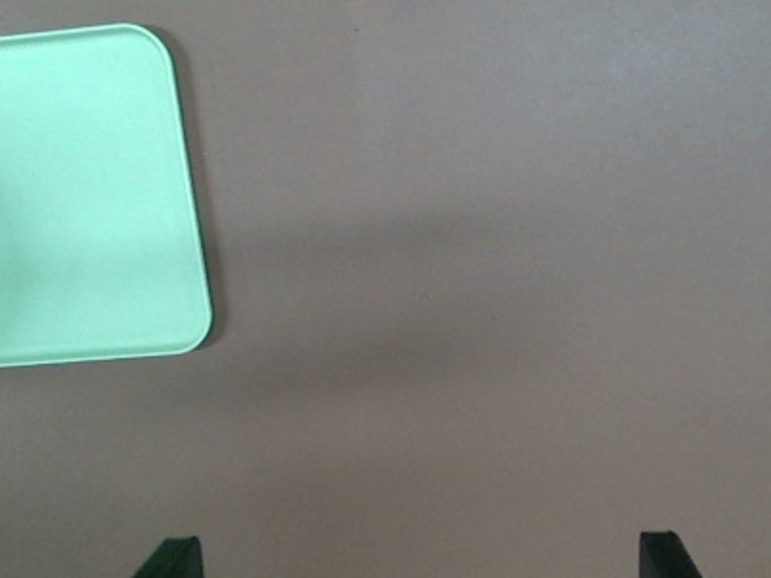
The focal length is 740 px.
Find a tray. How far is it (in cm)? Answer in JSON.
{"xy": [27, 224], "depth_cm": 60.8}
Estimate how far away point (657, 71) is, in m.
0.558
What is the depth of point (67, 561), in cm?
67.5
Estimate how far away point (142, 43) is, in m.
0.573
